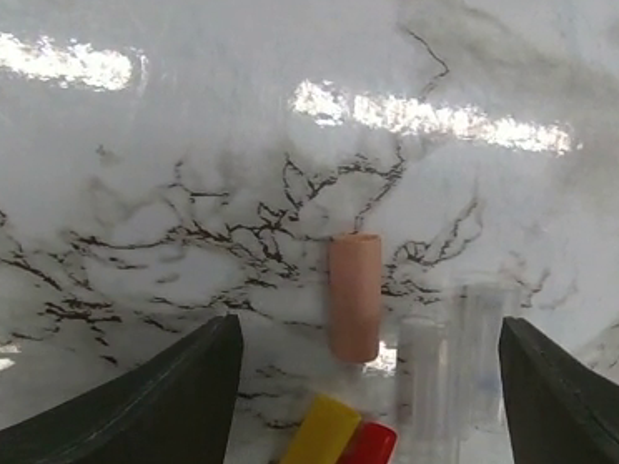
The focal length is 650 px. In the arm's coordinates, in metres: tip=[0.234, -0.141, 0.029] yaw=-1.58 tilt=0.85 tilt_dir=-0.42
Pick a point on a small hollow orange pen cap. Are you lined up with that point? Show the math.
Small hollow orange pen cap: pixel (355, 253)
Going straight down, the gripper lands at: (352, 323)
Offset right in the picture: about 0.002 m
Offset up in the picture: about 0.017 m
Picture right, in the arm's axes = (cos(yaw), sin(yaw)) = (cos(-1.58), sin(-1.58)) = (-0.009, -1.000)
Picture up, in the arm's axes = (-sin(yaw), cos(yaw)) = (1.000, -0.009)
Move = offset right * picture right + offset up * picture up = 0.002 * (-0.009, -1.000) + 0.017 * (1.000, -0.009) = (0.017, -0.002) m
Target = tip + move = (0.234, -0.141) + (0.017, -0.002) = (0.251, -0.143) m
Length of the move = sqrt(0.017^2 + (-0.002)^2) = 0.017 m
Lined up (within 0.02 m)? 0.017 < 0.02, so yes
